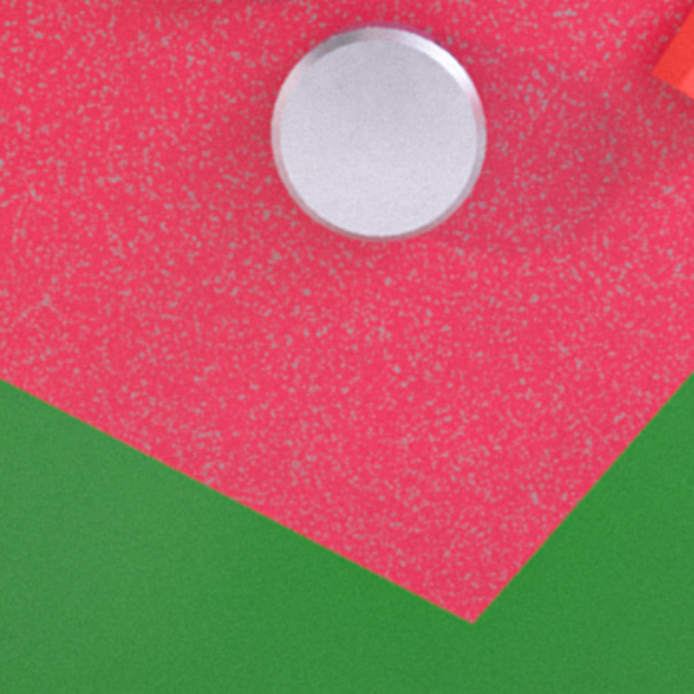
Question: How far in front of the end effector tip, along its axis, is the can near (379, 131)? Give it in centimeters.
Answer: 27 centimeters

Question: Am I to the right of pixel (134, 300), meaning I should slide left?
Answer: yep

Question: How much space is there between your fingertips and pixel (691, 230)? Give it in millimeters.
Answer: 343 millimeters

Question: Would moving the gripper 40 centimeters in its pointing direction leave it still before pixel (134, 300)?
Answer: nope

